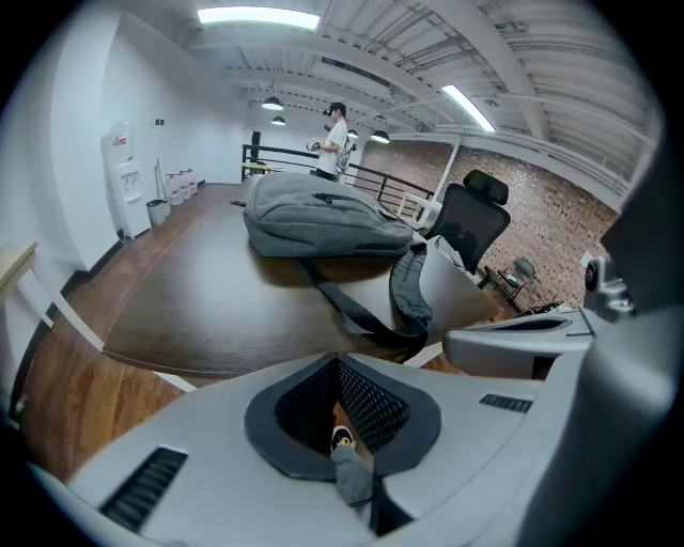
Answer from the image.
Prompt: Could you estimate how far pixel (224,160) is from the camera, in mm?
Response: 3006 mm.

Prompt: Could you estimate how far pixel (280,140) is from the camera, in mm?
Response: 3762 mm.

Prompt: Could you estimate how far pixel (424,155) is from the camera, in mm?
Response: 3629 mm.

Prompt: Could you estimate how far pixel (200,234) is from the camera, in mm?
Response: 279 mm.

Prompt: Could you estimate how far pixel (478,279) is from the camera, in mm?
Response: 881 mm.

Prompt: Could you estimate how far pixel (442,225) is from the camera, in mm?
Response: 1046 mm.

